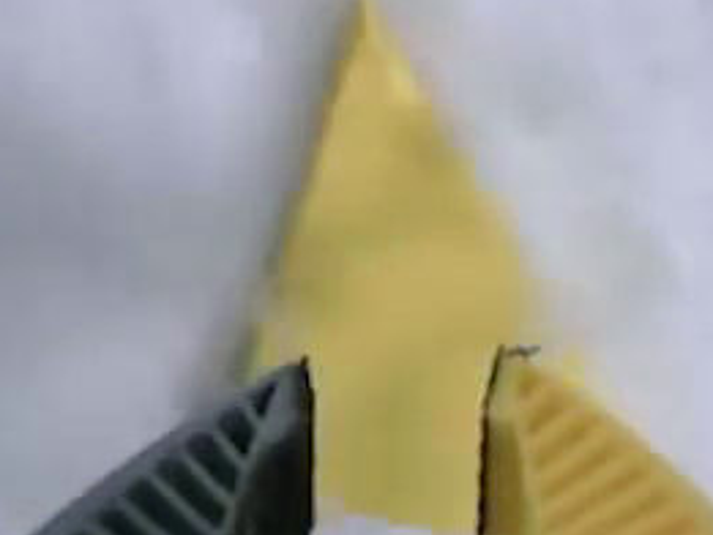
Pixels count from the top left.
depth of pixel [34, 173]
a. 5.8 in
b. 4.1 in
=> a
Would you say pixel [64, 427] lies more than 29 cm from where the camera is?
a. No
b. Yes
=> a
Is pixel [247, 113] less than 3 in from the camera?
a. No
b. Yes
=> a
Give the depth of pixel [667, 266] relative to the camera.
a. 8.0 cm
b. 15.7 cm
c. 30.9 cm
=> b
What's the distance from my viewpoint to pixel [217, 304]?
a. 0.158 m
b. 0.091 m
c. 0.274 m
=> a
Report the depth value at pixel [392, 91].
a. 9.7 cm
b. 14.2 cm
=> b
